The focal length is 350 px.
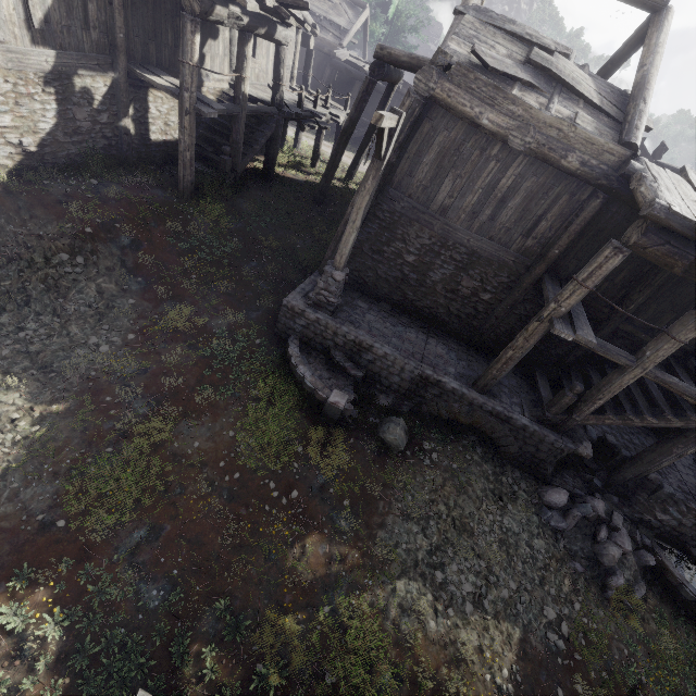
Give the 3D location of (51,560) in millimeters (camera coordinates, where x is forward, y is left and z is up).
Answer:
(5504, 4687, -3363)

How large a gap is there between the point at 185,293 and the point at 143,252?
59.6 inches

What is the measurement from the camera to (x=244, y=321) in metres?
9.62

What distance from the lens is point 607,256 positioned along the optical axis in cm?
685

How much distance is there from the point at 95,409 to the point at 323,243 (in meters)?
9.07

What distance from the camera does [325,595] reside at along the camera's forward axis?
634 centimetres

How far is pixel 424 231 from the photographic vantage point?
956cm

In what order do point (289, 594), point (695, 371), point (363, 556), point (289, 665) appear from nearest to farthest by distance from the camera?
point (289, 665) < point (289, 594) < point (363, 556) < point (695, 371)

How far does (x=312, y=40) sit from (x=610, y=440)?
69.9 ft

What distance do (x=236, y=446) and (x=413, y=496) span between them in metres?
4.24

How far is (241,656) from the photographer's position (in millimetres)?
5582

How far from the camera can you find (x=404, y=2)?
114ft

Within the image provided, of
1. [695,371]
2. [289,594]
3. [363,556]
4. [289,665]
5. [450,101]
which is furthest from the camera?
[695,371]

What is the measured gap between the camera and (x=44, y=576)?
5359 millimetres

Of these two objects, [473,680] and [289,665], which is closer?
[289,665]

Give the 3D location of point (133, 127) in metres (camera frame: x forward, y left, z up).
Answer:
(10.50, 6.48, 6.64)

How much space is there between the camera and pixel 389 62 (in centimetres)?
1153

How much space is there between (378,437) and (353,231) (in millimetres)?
5043

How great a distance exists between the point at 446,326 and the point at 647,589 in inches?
325

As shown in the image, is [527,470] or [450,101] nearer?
[450,101]

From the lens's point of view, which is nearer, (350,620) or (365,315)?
(350,620)

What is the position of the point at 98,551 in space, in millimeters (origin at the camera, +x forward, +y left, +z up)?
(5766, 4135, -3378)

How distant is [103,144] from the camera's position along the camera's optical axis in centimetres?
995
